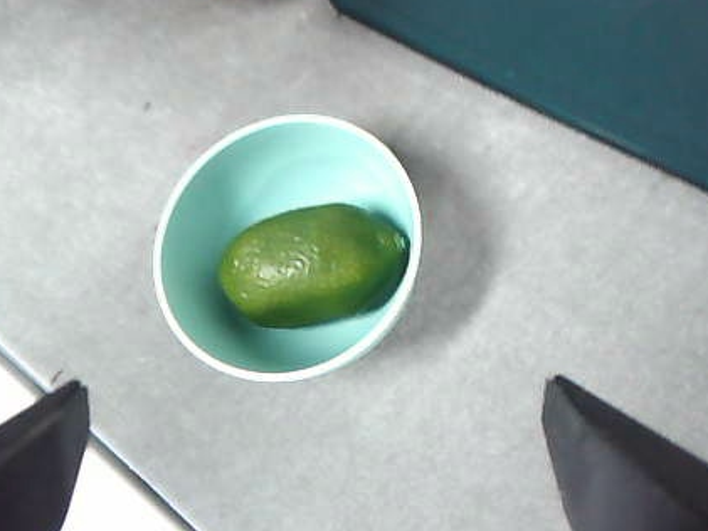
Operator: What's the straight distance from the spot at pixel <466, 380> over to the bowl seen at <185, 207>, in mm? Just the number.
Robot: 148
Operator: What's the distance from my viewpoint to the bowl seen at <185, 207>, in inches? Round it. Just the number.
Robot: 13
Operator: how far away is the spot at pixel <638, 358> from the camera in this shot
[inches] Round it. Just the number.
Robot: 13
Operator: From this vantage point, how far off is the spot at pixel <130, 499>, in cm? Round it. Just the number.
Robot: 36
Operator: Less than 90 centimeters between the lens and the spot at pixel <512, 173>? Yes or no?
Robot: yes
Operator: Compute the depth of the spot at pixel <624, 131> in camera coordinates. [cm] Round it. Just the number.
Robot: 35
